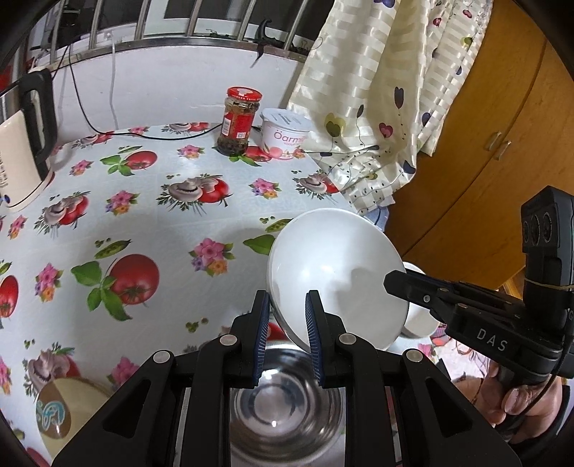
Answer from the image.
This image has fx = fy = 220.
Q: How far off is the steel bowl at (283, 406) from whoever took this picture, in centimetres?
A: By my estimate, the steel bowl at (283, 406) is 18.1 cm from the camera.
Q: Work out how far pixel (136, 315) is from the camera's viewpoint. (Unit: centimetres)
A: The distance between the lens and pixel (136, 315) is 18.8 cm.
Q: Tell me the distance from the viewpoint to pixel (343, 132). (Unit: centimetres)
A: The range from the camera to pixel (343, 132) is 54.6 cm.
